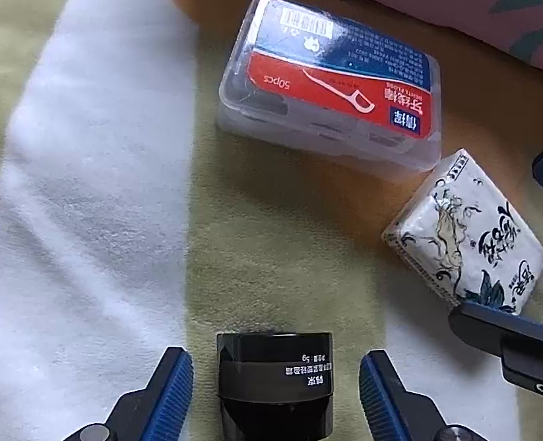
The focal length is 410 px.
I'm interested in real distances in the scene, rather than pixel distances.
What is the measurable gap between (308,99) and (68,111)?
86mm

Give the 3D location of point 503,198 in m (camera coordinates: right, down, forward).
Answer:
(0.092, -0.011, 0.143)

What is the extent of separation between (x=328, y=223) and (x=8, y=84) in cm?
13.7

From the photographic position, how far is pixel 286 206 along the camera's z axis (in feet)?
0.47

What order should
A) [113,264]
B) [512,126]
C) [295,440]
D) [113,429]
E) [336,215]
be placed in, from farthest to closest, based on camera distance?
[512,126]
[336,215]
[113,264]
[295,440]
[113,429]

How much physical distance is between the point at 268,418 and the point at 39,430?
7.2cm

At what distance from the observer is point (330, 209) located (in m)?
0.15

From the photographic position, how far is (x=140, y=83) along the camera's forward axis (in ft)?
0.48

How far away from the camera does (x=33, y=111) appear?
128 mm

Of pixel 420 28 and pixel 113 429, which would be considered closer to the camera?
pixel 113 429

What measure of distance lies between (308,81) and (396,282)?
0.08 meters

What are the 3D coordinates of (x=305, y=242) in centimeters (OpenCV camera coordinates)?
(1.2, 0.8, 14.3)

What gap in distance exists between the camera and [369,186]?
0.15m

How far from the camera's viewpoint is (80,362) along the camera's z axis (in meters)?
0.11

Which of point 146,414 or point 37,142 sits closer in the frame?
point 146,414

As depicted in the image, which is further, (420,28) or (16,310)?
(420,28)

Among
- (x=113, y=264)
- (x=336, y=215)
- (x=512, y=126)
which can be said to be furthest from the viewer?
(x=512, y=126)

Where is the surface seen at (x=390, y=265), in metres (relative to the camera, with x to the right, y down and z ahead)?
(0.045, 0.017, 0.150)

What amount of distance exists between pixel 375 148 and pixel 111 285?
97 mm

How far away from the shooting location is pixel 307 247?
0.468ft

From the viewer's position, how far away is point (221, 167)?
0.14 meters

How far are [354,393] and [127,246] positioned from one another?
0.305 ft

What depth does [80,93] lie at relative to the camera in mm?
137
